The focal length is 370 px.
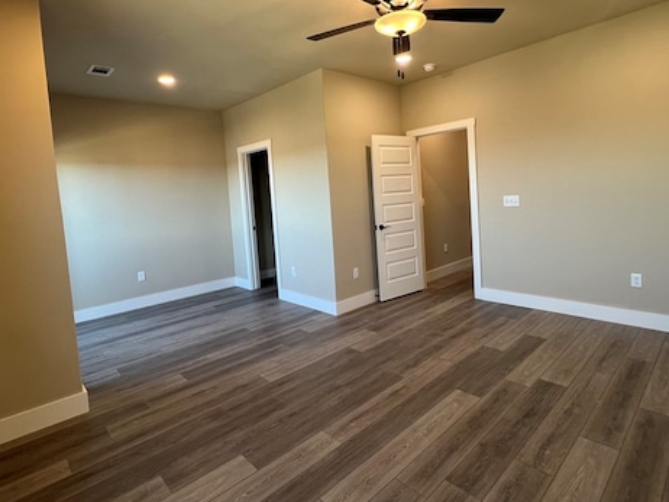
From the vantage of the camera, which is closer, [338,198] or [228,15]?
[228,15]

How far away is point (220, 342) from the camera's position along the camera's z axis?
3.76 meters

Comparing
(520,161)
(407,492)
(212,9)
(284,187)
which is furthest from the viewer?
(284,187)

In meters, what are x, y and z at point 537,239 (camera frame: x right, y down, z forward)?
(2.15, -0.14, 3.90)

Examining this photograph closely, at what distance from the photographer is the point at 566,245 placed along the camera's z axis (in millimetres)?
3704

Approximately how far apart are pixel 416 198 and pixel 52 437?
4.15 m

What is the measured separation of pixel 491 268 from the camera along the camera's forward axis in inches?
171

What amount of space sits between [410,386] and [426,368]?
308mm

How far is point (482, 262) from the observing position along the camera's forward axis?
14.4 feet

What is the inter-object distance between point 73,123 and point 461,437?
5.18m

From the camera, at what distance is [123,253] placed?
494 centimetres

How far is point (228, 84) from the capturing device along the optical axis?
14.1ft

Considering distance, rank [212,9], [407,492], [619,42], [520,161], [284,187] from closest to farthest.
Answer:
1. [407,492]
2. [212,9]
3. [619,42]
4. [520,161]
5. [284,187]

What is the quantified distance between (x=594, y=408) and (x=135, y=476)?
2.60 metres

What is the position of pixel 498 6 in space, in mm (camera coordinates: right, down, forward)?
(1297, -1938, 2739)

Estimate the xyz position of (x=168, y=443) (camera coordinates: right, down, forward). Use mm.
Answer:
(-965, 1105, 2294)

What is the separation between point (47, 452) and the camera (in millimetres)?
2299

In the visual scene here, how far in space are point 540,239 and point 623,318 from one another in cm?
99

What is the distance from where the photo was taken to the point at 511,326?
3625mm

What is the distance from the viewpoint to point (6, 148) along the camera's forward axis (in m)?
2.23

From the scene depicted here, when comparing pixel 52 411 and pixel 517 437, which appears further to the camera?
pixel 52 411

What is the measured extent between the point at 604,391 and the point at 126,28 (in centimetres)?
429

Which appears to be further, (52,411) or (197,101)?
(197,101)
